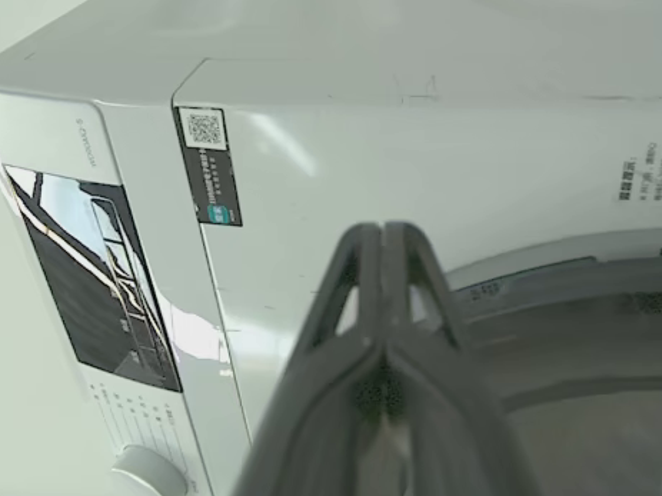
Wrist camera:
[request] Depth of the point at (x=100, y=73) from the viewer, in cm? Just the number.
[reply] 38.0
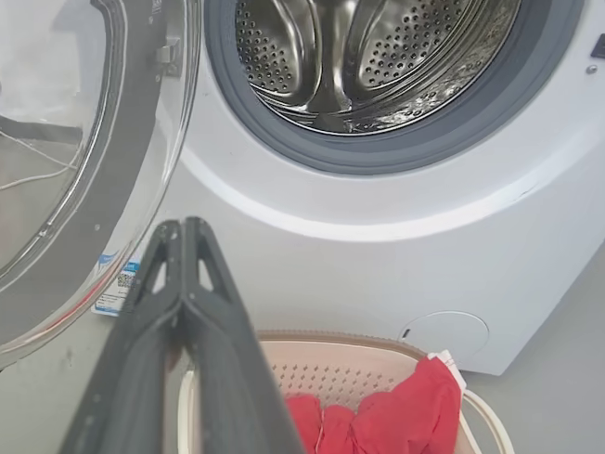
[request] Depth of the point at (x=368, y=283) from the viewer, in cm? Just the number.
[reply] 61.3
